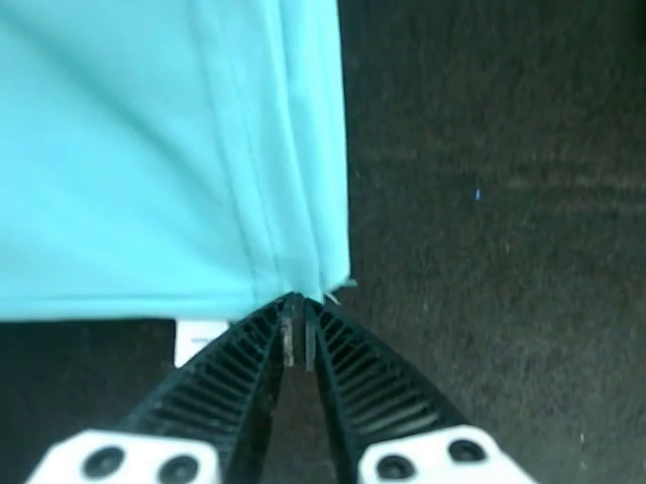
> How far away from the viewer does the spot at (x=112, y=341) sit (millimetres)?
137 millimetres
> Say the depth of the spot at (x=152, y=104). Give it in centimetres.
12.7 centimetres
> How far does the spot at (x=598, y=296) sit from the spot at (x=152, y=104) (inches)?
5.5 inches
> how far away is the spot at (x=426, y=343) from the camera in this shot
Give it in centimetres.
13.8 centimetres
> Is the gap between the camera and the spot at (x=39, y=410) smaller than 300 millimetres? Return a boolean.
True
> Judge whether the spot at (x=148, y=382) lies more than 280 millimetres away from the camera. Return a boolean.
False
